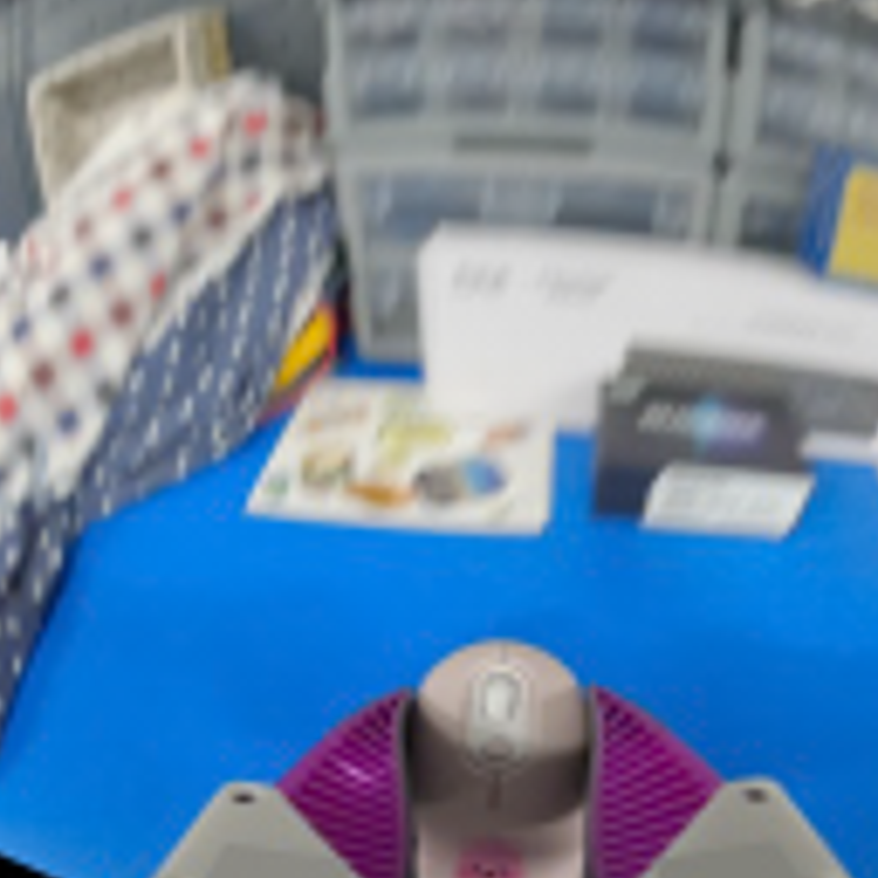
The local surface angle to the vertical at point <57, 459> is 16°.
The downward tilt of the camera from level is 39°.
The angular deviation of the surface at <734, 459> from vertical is 84°.
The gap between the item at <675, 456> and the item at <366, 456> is 3 centimetres.
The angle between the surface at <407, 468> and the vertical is 89°.
